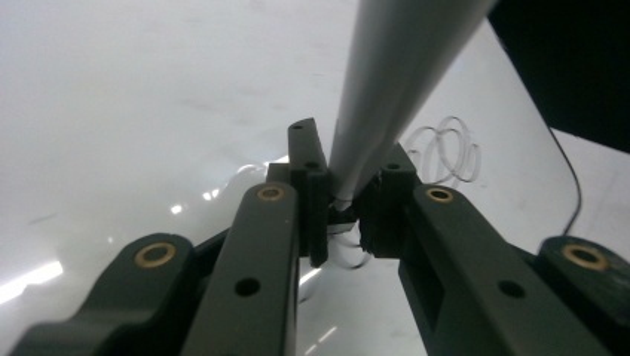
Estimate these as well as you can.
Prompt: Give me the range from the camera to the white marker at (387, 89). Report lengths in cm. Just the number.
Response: 5

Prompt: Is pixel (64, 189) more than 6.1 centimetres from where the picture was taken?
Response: Yes

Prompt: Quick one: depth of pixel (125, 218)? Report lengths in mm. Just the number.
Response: 91

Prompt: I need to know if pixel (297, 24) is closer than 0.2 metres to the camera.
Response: Yes

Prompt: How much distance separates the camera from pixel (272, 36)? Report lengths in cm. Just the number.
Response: 14

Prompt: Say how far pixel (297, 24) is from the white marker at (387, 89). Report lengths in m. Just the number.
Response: 0.12

